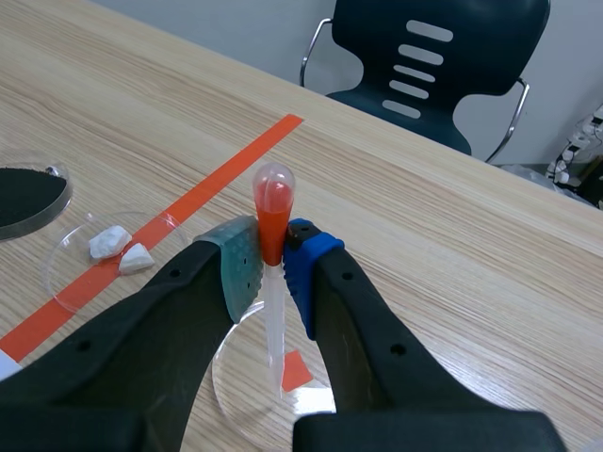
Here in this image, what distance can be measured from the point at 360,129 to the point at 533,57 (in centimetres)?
107.6

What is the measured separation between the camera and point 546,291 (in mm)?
291

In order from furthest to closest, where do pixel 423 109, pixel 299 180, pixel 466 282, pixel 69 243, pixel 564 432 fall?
1. pixel 423 109
2. pixel 299 180
3. pixel 466 282
4. pixel 69 243
5. pixel 564 432

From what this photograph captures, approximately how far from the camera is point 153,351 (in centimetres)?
6.7

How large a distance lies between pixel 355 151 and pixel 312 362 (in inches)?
8.85

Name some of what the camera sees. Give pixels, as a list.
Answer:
- dropper (273,319)

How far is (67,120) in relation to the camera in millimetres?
350

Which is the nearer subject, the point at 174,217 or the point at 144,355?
the point at 144,355

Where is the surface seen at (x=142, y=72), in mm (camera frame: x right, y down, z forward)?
(-191, -177, 426)

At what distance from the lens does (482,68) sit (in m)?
0.81

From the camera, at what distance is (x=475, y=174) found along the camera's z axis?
38.0 cm

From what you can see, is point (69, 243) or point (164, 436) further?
point (69, 243)

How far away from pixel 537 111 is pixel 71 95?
4.766ft

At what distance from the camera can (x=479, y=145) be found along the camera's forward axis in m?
1.29

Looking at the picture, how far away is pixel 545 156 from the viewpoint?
1.48 meters

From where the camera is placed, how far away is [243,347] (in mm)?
228

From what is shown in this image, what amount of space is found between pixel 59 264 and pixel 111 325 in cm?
23.0

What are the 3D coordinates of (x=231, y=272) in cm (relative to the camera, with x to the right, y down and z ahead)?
(-2.1, 1.3, 10.0)
